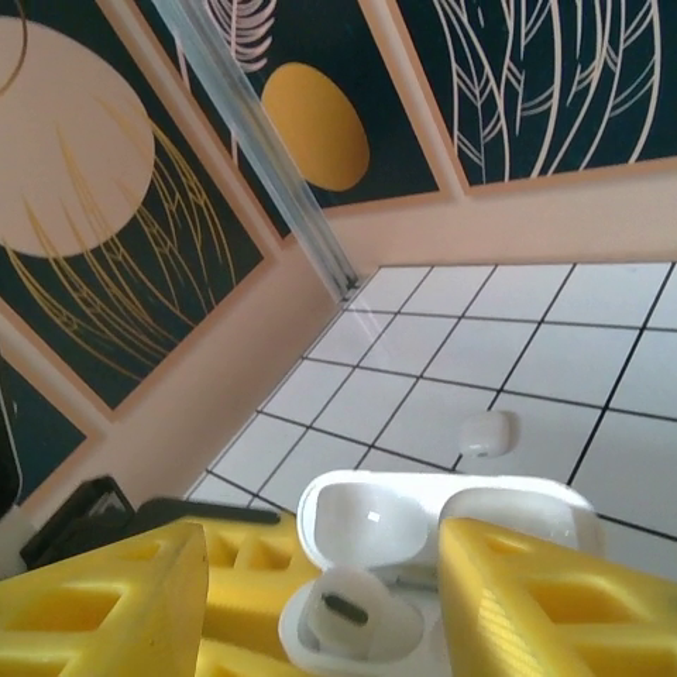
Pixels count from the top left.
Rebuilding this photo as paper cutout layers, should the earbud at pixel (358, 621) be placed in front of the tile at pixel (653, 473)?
Yes.
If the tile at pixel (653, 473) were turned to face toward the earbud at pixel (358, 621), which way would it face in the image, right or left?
Left.
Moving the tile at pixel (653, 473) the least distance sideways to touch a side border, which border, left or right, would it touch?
Right.
